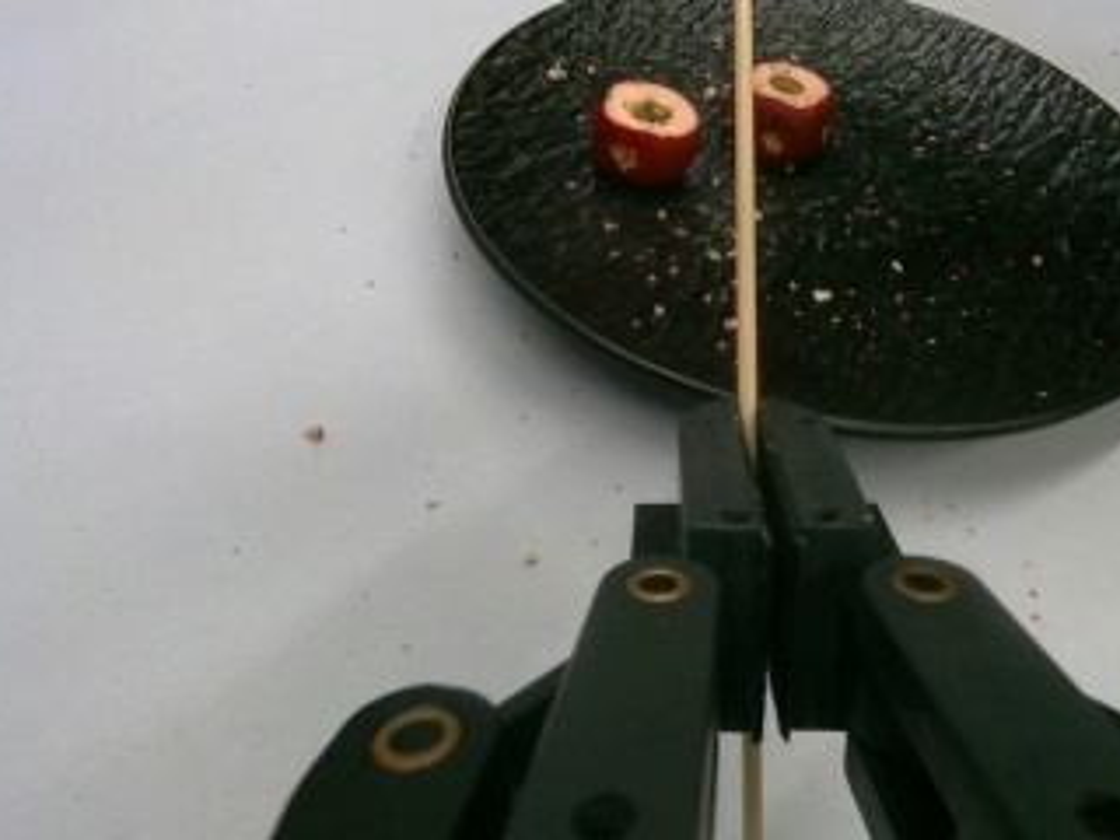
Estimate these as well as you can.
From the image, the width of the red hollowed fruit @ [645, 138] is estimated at 28 millimeters.
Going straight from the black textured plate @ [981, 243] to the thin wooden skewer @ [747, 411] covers 142 millimeters.
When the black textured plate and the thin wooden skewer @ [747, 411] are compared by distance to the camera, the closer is the thin wooden skewer.
